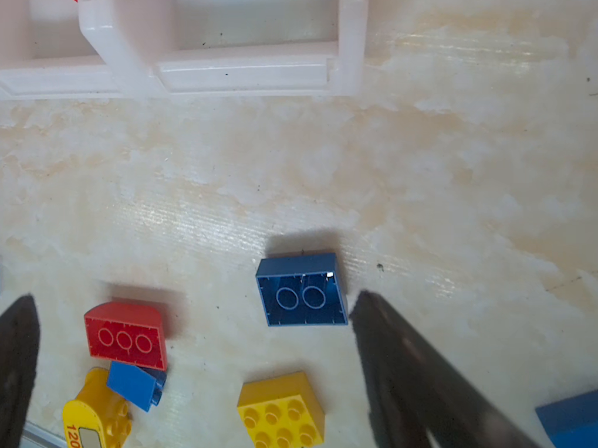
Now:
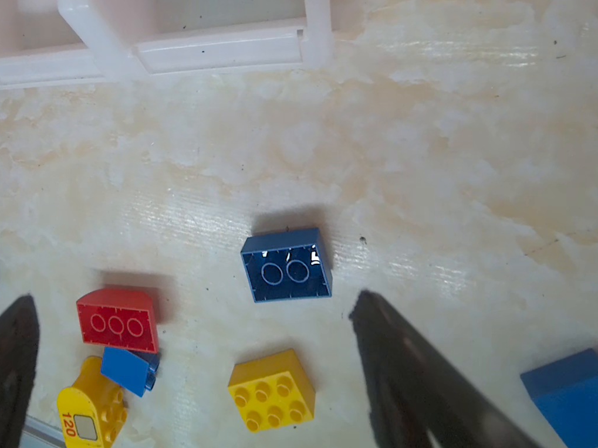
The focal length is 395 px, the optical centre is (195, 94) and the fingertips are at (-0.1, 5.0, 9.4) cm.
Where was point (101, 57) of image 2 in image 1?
[119, 74]
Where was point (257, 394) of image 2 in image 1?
[267, 416]
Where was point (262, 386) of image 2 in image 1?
[272, 408]
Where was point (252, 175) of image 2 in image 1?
[268, 196]
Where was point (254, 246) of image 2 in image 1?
[269, 269]
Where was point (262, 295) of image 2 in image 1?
[276, 319]
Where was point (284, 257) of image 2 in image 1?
[300, 282]
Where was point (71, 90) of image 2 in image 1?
[83, 101]
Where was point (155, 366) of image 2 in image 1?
[162, 381]
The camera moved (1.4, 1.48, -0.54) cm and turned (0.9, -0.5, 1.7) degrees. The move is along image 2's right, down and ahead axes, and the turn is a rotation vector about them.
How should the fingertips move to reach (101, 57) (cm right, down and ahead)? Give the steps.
Same point in image 1: (119, 74)
Lens distortion: small
With the camera's turn undone = (119, 74) rotated by (-0.9, 0.5, -1.7) degrees = (122, 82)
Parallax in y = 82 - 57 = 25 px
Pixels from centre = 82 - 94 = -12 px
Depth = (focal length * move down - pixels from centre * move ahead) / parallax = (395 * 1.48 - (-12) * (-0.54)) / 25 = (584.6 - 6.48) / 25 = 578.12 / 25 = 23.1 cm
Right of the camera: about -5.5 cm
Down from the camera: about -2.0 cm
From the fingertips = (right, down, depth) - fingertips = (-5.5, -2.0, 23.1) - (-0.1, 5.0, 9.4) = (-5.4, -7.0, 13.7) cm
Between the fingers? no
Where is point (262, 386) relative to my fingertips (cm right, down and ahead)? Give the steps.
Same point in image 1: (272, 408)
Lens distortion: small
With the camera's turn undone = (272, 408) rotated by (-0.9, 0.5, -1.7) degrees = (286, 416)
Parallax in y = 416 - 386 = 30 px
Pixels from centre = 416 - 94 = 322 px
Depth = (focal length * move down - pixels from centre * move ahead) / parallax = (395 * 1.48 - 322 * (-0.54)) / 30 = (584.6 - (-173.88)) / 30 = 758.48 / 30 = 25.3 cm
Right of the camera: about 4.3 cm
Down from the camera: about 17.5 cm
From the fingertips = (right, down, depth) - fingertips = (4.3, 17.5, 25.3) - (-0.1, 5.0, 9.4) = (4.4, 12.5, 15.9) cm
Between the fingers? no
